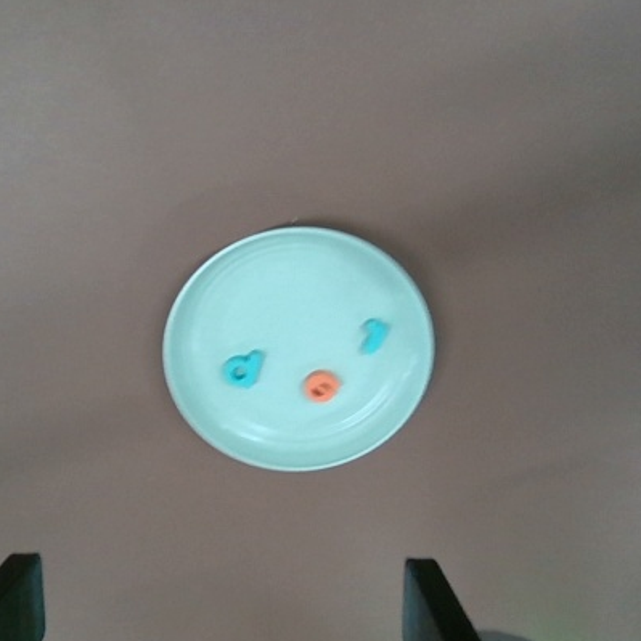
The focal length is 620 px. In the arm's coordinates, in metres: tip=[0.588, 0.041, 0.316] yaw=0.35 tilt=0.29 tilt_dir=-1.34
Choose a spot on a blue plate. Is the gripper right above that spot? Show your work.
Blue plate: at (301, 334)
Where the gripper would land: (265, 262)
Offset right in the picture ≈ 0.026 m
Offset up in the picture ≈ -0.056 m
Picture right, in the arm's axes = (cos(yaw), sin(yaw)) = (cos(0.35), sin(0.35)) = (0.939, 0.343)
Picture up, in the arm's axes = (-sin(yaw), cos(yaw)) = (-0.343, 0.939)
Move = offset right * picture right + offset up * picture up = 0.026 * (0.939, 0.343) + (-0.056) * (-0.343, 0.939) = (0.044, -0.044) m
New position = tip + move = (0.588, 0.041) + (0.044, -0.044) = (0.632, -0.003) m
Length of the move = sqrt(0.044^2 + (-0.044)^2) = 0.062 m
Lined up (within 0.02 m)? 0.062 >= 0.02, so no
